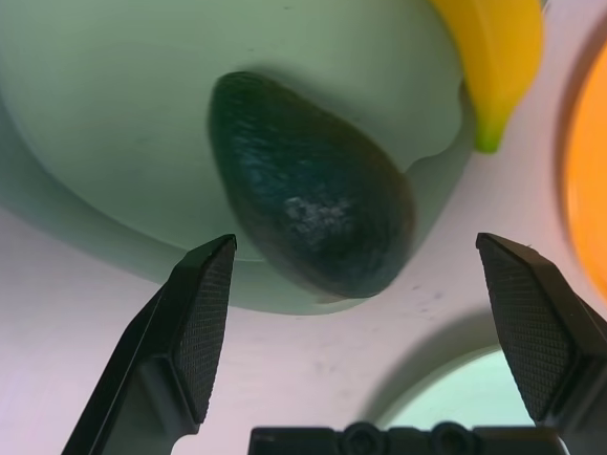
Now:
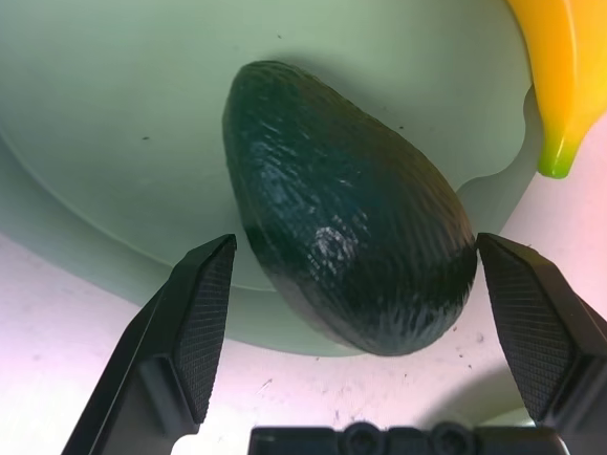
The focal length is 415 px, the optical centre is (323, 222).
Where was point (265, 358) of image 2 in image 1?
[255, 320]
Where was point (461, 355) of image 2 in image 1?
[424, 310]
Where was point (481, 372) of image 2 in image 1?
[443, 324]
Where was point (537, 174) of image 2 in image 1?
[473, 152]
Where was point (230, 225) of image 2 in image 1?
[217, 204]
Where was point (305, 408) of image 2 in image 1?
[292, 362]
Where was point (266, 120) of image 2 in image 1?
[243, 116]
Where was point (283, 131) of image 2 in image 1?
[256, 124]
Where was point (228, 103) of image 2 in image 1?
[211, 105]
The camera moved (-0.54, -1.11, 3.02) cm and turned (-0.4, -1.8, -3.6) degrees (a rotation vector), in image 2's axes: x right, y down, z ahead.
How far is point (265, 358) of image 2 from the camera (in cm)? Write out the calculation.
Match in image 1: (255, 320)
Lens distortion: small
Corrected for the turn = (255, 320) rotated by (0.4, 1.8, 3.6) degrees = (263, 312)
Parallax in y = 312 - 358 = -46 px
Pixels from centre = 312 - 222 = 90 px
Depth = (focal length · move down - pixels from centre · move ahead) / parallax = (415 · (-1.11) - 90 · 3.02) / (-46) = (-460.65 - 271.8) / (-46) = -732.45 / (-46) = 15.9 cm
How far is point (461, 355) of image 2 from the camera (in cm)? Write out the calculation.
Match in image 1: (424, 310)
Lens distortion: small
Corrected for the turn = (424, 310) rotated by (0.4, 1.8, 3.6) degrees = (432, 314)
Parallax in y = 314 - 355 = -41 px
Pixels from centre = 314 - 222 = 92 px
Depth = (focal length · move down - pixels from centre · move ahead) / parallax = (415 · (-1.11) - 92 · 3.02) / (-41) = (-460.65 - 277.84) / (-41) = -738.49 / (-41) = 18.0 cm
